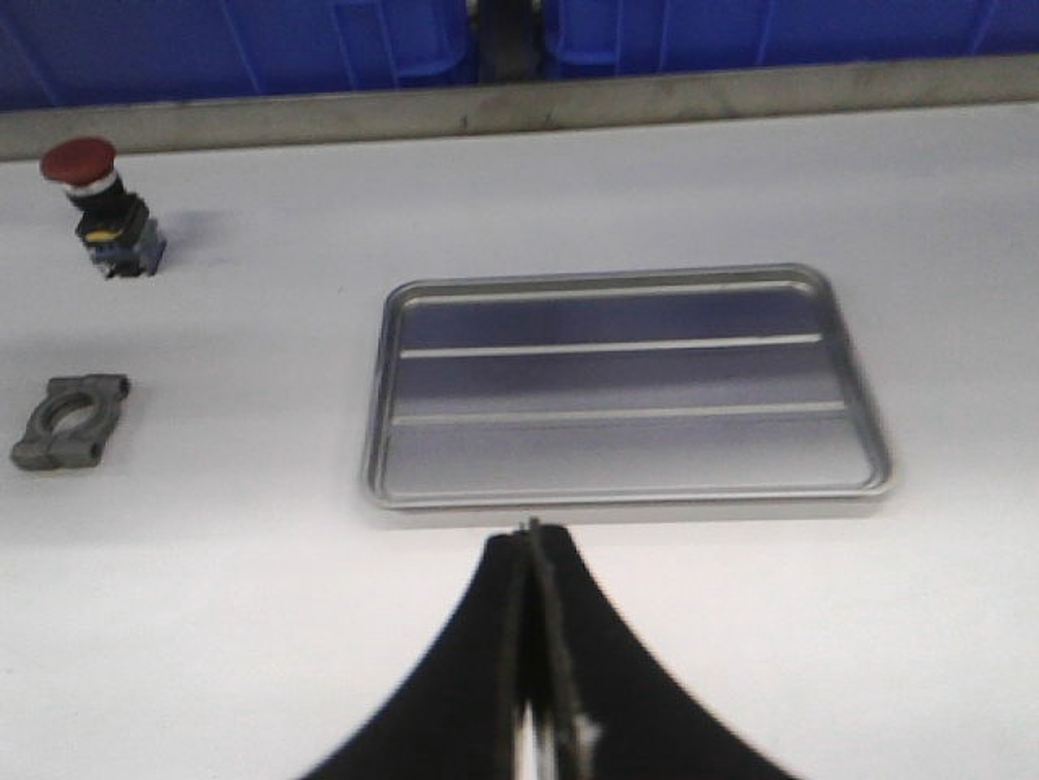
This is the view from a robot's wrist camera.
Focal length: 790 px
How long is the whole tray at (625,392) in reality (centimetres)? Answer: 23.4 centimetres
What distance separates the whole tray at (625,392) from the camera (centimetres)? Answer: 38.1 centimetres
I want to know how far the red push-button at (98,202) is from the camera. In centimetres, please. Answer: 42.6 centimetres
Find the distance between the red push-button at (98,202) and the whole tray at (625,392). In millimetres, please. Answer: 296 millimetres
